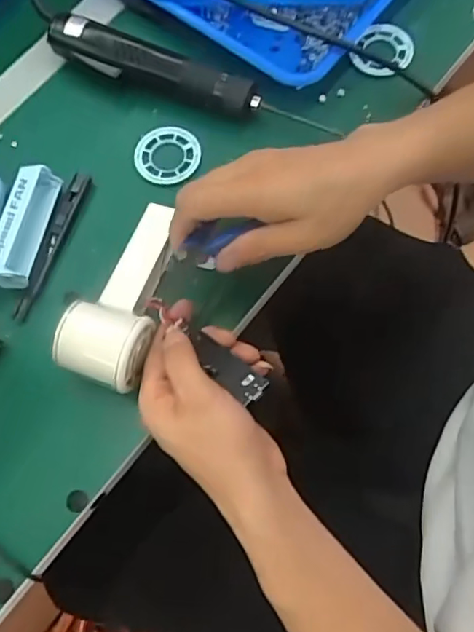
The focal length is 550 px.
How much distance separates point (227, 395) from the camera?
36.3 centimetres

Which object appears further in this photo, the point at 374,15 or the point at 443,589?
the point at 374,15

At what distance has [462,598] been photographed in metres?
0.362

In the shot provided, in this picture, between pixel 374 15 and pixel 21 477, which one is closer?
pixel 21 477

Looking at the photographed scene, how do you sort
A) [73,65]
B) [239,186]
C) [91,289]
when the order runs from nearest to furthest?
[239,186], [91,289], [73,65]

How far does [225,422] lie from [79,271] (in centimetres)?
19.8

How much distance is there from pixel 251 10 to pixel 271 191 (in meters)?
0.255

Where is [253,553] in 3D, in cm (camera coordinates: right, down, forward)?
(1.0, 15.0, 34.5)

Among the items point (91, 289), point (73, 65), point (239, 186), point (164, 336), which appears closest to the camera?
point (239, 186)

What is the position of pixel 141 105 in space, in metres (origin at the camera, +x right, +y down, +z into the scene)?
(-0.088, -0.194, 0.512)

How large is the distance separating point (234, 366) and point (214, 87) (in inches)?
10.14

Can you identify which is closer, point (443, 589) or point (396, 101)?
point (443, 589)

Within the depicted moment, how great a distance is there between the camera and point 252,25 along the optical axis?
0.526 metres

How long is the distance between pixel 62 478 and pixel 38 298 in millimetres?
146

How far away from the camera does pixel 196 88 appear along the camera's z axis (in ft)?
1.628

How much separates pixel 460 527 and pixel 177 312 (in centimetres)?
26.6

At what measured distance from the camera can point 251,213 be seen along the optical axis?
1.209 ft

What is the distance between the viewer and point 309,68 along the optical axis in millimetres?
517

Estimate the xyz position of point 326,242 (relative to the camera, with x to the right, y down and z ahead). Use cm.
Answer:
(6.1, -5.0, 37.8)

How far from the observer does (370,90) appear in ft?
1.660

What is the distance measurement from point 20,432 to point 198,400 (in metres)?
0.171

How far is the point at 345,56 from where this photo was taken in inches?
19.51

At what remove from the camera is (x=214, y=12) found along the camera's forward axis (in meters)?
0.532
